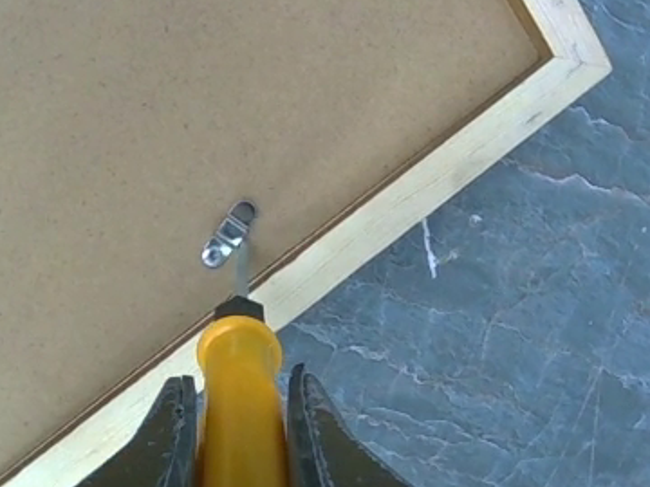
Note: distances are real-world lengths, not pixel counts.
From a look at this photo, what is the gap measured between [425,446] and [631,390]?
8.1 cm

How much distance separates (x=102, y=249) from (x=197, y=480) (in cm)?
14.9

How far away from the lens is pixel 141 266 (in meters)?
0.232

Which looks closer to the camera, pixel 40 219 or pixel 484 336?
pixel 40 219

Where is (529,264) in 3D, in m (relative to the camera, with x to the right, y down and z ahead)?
(0.069, 0.008, 0.274)

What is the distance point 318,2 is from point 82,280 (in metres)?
0.108

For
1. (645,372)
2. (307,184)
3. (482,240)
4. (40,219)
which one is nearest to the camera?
(40,219)

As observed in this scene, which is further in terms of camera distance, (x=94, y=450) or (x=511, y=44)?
(x=511, y=44)

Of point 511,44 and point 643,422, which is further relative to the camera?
point 643,422

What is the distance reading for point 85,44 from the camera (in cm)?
22.0

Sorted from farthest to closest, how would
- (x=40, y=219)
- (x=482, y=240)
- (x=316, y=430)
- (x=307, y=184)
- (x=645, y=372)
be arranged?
1. (x=645, y=372)
2. (x=482, y=240)
3. (x=307, y=184)
4. (x=40, y=219)
5. (x=316, y=430)

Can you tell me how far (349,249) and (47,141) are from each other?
9.6 centimetres

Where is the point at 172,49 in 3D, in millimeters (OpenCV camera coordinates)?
(-44, -56, 227)

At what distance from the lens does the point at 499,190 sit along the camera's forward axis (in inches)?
10.54

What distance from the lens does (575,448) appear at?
0.947 feet

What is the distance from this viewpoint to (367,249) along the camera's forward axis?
0.812 ft

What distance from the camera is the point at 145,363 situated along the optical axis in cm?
23.6

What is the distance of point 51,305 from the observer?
22.5cm

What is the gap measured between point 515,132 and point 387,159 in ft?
0.136

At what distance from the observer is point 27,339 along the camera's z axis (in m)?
0.225

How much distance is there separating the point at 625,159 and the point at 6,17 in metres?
0.204

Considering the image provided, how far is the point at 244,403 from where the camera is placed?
0.121 m

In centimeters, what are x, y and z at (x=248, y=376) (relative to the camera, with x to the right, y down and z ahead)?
(-1.3, 2.3, 13.2)
